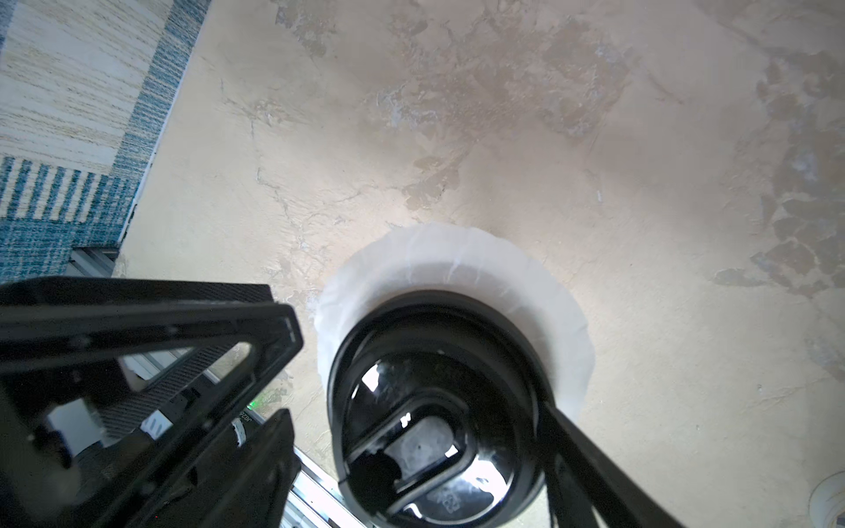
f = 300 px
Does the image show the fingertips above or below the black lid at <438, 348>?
below
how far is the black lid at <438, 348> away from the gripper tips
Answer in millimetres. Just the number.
25
